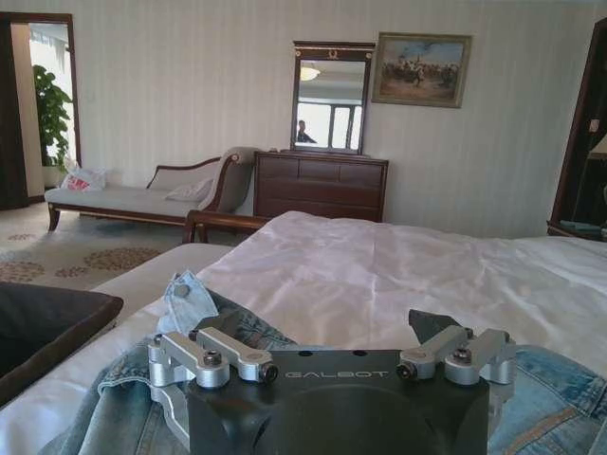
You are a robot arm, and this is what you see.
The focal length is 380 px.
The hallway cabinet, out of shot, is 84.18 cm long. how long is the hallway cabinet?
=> 84.18 cm
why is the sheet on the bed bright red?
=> The sheet isn't red, it's white.
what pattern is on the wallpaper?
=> It has faint vertical stripes.
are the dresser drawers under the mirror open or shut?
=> The dresser drawers are shut.
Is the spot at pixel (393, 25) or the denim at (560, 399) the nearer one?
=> The denim at (560, 399)
